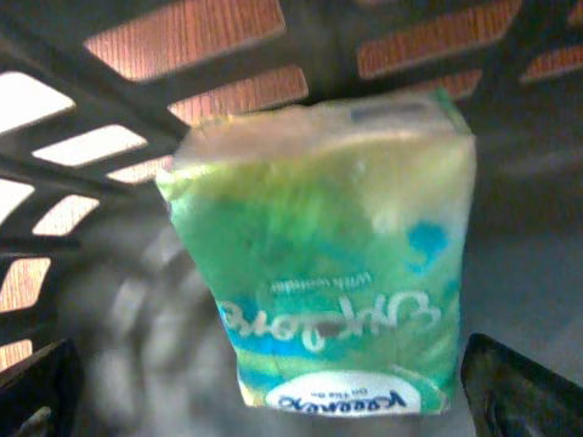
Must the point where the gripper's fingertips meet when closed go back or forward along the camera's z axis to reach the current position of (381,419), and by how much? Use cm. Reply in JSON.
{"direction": "forward", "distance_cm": 2.0}

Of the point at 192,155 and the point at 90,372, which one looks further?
the point at 90,372

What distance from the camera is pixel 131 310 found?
13.1 centimetres

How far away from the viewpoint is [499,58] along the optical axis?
0.08 m

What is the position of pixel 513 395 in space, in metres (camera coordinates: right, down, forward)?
(0.041, 0.033, 0.074)

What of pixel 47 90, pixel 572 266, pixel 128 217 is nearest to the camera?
pixel 47 90

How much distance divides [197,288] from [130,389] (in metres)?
0.04

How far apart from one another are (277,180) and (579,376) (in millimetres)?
100

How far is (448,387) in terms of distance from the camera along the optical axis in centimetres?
8.8

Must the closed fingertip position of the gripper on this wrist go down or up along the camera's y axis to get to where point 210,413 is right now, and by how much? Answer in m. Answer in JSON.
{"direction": "down", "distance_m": 0.029}

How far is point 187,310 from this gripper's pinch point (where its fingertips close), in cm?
4.4

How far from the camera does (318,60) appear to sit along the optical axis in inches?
2.62

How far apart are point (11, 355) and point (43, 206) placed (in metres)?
0.05

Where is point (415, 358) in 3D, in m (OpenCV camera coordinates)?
(0.025, 0.029, 0.081)

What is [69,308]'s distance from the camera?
0.13 m

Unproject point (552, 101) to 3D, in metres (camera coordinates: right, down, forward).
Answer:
(0.064, -0.029, 0.098)

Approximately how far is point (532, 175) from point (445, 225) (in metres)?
0.06

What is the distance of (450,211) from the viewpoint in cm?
6.3

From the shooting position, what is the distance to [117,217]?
0.13m

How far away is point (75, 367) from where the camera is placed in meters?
0.09

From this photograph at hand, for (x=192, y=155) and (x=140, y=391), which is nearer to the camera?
(x=192, y=155)

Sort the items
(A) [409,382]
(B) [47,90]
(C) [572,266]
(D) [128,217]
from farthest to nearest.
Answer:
(D) [128,217] → (C) [572,266] → (A) [409,382] → (B) [47,90]

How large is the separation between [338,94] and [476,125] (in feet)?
0.15

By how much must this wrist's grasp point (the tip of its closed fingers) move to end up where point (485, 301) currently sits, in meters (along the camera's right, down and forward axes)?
(0.058, -0.011, 0.015)

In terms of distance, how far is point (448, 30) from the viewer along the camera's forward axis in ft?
0.22

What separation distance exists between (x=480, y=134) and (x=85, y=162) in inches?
3.94

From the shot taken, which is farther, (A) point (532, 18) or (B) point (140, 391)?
(B) point (140, 391)
